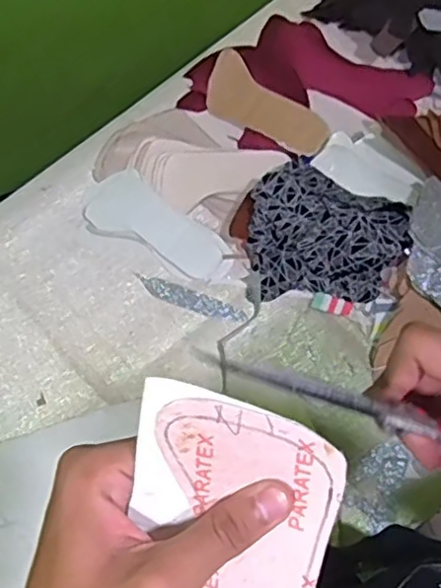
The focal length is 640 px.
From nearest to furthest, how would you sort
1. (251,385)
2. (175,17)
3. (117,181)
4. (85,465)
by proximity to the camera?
(85,465) < (251,385) < (117,181) < (175,17)

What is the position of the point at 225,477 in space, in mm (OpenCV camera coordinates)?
(2, 71, 243)

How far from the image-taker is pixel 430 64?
0.843 m

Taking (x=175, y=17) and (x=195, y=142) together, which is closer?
(x=195, y=142)

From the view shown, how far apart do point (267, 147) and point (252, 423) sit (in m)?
0.620

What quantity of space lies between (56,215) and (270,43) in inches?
14.30

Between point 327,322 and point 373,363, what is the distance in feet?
0.235

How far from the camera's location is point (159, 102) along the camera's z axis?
2.783 feet

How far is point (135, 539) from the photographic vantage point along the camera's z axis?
0.230m

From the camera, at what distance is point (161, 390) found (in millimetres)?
230

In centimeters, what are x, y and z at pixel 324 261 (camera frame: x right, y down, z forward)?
(11.8, -3.5, 74.6)

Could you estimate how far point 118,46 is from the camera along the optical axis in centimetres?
129.9

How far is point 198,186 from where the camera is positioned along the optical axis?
791 mm

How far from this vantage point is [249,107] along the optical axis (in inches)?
32.53

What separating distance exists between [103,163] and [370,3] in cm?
38.4

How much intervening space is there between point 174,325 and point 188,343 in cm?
2.9

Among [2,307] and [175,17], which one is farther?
[175,17]

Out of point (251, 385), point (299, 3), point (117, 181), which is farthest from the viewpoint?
point (299, 3)

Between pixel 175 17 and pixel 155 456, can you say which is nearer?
pixel 155 456

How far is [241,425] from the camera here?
23.5 centimetres

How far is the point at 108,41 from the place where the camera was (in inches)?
50.51

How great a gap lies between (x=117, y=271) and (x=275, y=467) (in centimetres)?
55.1

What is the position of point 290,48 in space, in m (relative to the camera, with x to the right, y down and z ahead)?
(0.090, -0.314, 0.882)
